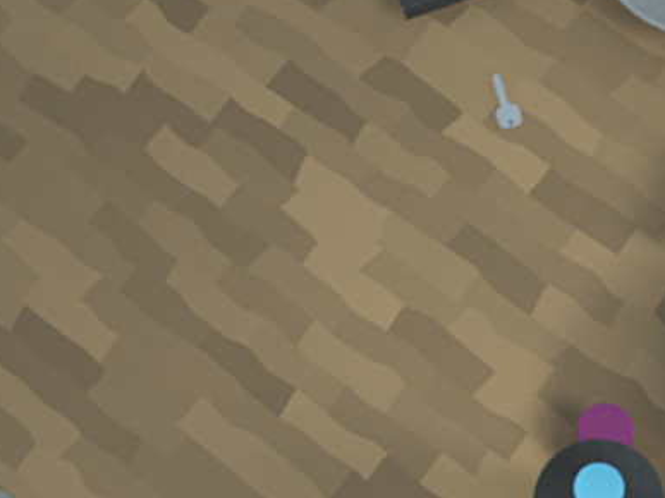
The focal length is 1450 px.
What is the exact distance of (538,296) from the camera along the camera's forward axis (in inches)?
48.87

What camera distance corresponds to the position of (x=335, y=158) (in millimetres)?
1311

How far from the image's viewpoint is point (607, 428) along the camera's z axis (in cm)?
115.0

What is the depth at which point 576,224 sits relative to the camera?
1255mm

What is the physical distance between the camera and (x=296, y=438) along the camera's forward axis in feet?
4.072

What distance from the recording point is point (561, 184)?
1.268 metres
